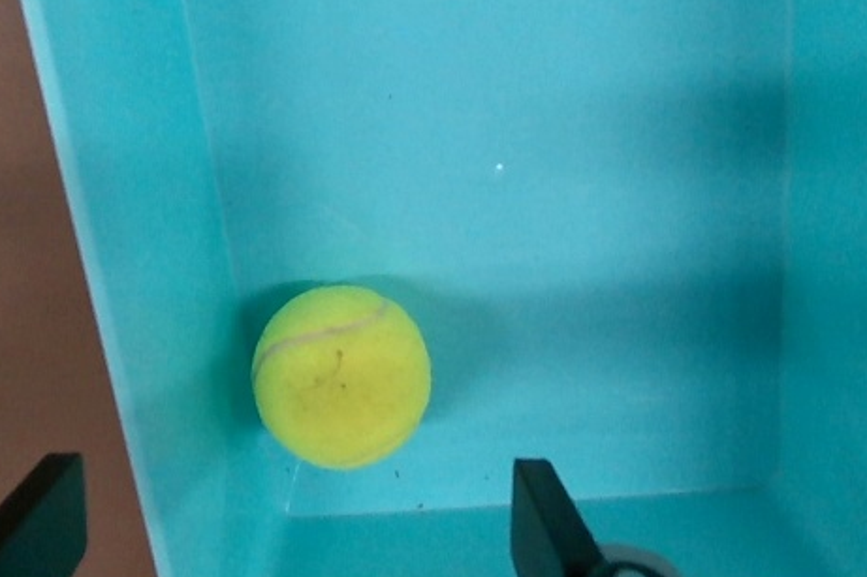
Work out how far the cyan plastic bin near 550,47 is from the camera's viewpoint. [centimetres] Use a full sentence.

Measured from the camera, the cyan plastic bin near 550,47 is 26.5 cm away.

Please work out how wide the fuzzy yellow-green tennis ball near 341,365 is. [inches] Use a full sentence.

Width-wise, the fuzzy yellow-green tennis ball near 341,365 comes in at 2.5 in.

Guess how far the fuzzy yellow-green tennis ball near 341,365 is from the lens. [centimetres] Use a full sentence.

The fuzzy yellow-green tennis ball near 341,365 appears at a camera distance of 24.3 cm.

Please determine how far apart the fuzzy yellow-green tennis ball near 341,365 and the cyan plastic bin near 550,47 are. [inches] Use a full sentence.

distance from the fuzzy yellow-green tennis ball near 341,365 to the cyan plastic bin near 550,47 is roughly 5.4 in

